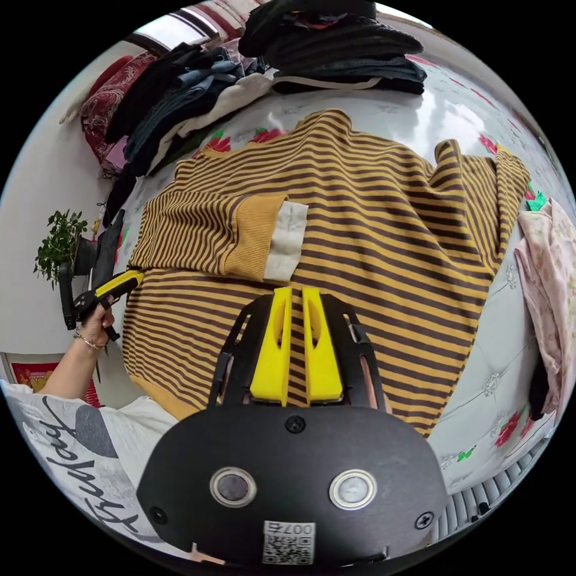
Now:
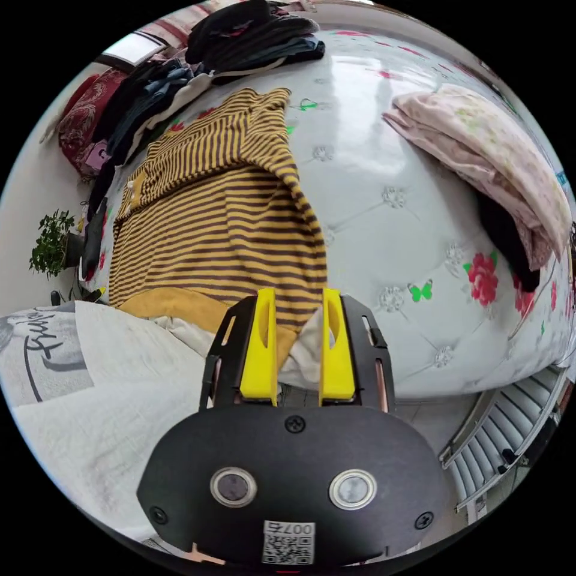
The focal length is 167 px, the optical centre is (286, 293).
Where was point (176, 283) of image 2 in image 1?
hidden
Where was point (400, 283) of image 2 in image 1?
[456, 453]
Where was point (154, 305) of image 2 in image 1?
hidden
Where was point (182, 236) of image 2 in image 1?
hidden
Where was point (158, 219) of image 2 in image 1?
[193, 312]
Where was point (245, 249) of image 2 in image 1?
hidden
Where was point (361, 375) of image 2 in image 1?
on the gripper
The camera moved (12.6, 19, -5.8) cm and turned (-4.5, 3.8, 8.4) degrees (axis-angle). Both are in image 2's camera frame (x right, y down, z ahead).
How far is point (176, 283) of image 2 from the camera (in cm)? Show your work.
In image 1: hidden, so can't triangulate
Depth by eye ≈ 25.0 cm
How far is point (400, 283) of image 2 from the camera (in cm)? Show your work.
In image 1: (456, 453)
Lens distortion: too large to triangulate
Depth by eye ≈ 17.0 cm
